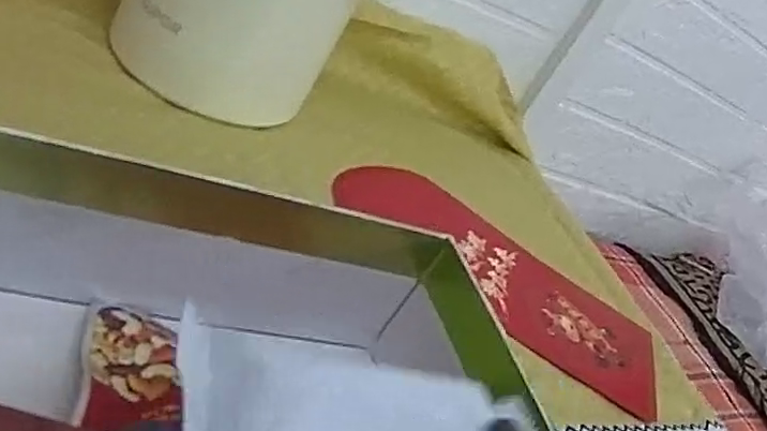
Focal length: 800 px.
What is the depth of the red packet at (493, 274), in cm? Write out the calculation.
Physical span ≈ 22.6 cm
Endpoints: (345, 172), (656, 387)
Span in the image = √((656 - 345)² + (387 - 172)²) = 378 px
Depth = focal length × physical span / span in the image = 800 × 22.6 / 378 = 47.8 cm
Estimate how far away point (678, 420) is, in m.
0.440
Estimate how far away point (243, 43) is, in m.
0.422
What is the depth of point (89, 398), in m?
0.238
